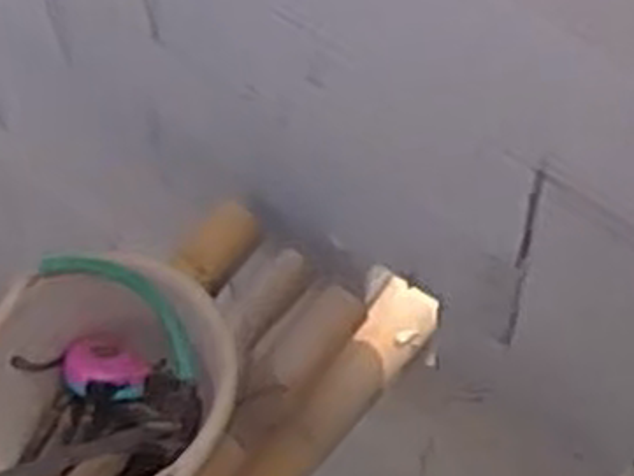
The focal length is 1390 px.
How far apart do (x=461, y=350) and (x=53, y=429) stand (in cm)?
47.8

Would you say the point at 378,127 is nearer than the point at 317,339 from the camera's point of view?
Yes

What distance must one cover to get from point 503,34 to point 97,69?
2.439 feet

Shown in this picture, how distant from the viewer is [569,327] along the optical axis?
1303 mm

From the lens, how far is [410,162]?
1.234m

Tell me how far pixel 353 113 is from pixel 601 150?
11.39 inches

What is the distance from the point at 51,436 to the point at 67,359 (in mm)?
80

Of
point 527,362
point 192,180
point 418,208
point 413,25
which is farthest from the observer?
point 192,180

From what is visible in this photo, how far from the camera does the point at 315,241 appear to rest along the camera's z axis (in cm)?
155.4

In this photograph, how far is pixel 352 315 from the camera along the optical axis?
155.3cm

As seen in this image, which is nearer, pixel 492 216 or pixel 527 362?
pixel 492 216

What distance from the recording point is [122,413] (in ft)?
4.734

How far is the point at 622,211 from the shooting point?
41.29 inches

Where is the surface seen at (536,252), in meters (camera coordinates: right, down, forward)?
(0.192, 0.012, 1.211)

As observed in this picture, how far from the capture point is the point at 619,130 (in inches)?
37.78

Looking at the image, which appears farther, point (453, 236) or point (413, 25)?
point (453, 236)

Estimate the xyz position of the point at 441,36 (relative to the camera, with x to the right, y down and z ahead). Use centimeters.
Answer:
(9.1, -14.6, 101.7)

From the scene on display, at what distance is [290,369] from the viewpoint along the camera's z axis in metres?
1.516

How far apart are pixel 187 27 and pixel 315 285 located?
39.8 centimetres

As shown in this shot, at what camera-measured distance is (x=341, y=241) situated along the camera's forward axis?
1.512 metres

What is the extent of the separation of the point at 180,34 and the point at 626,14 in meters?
0.557

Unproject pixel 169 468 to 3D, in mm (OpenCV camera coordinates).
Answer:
(-138, 215, 1293)

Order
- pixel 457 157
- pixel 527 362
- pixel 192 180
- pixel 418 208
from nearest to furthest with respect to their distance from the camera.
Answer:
pixel 457 157 → pixel 418 208 → pixel 527 362 → pixel 192 180
